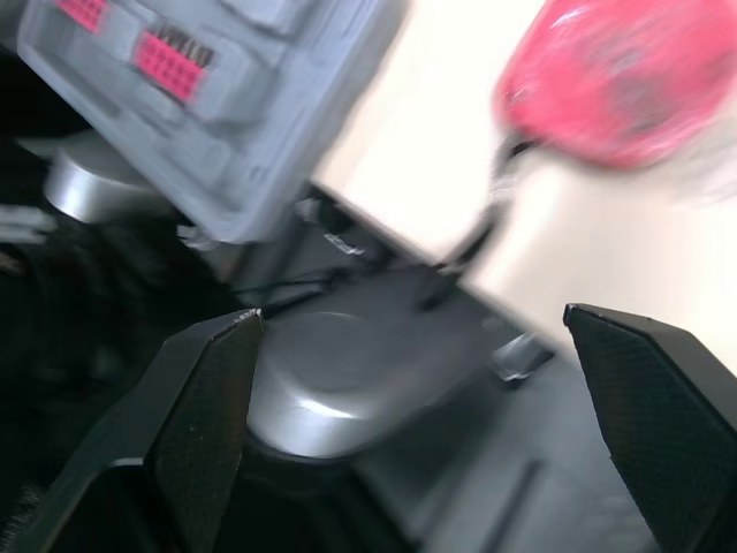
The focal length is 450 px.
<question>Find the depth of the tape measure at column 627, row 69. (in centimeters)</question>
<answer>Roughly 12.6 cm.</answer>
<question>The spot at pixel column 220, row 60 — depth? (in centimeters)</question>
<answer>Roughly 18.6 cm.</answer>
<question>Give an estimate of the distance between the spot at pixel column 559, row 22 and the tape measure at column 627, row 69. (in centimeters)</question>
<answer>Roughly 2.5 cm.</answer>
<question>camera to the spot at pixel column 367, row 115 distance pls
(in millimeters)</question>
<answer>Roughly 173 mm.</answer>
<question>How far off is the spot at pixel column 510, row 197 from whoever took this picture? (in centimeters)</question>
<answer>Roughly 15.3 cm.</answer>
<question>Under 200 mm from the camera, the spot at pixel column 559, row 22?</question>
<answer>Yes.</answer>
